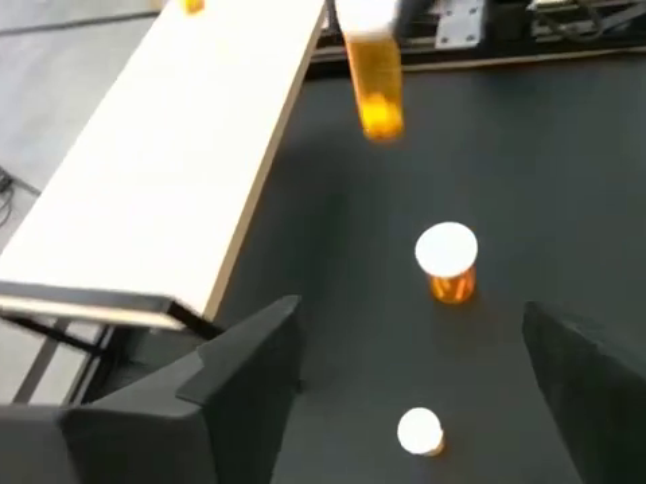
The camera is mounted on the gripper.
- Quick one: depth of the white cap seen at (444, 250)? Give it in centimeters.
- About 33.3 centimeters
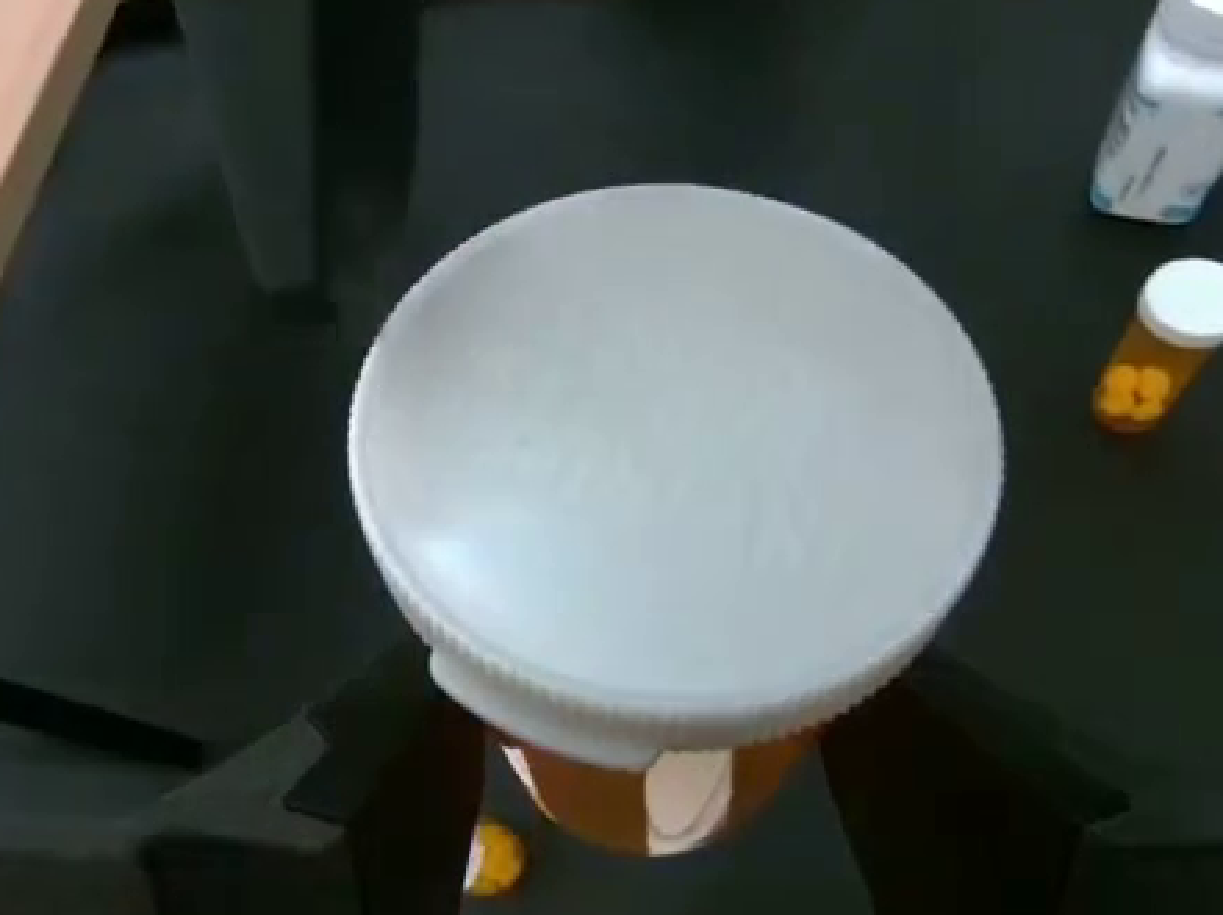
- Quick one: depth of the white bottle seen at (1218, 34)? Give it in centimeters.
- About 26.9 centimeters
